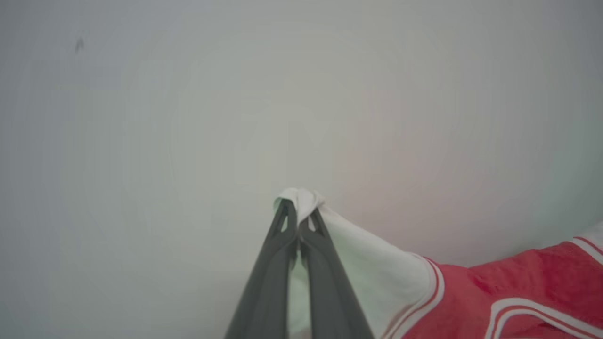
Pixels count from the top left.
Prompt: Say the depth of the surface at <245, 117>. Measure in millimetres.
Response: 167 mm

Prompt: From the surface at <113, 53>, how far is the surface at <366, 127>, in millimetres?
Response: 182 mm

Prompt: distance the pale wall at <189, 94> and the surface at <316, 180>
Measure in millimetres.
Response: 114 mm

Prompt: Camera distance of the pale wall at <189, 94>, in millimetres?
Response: 156 mm

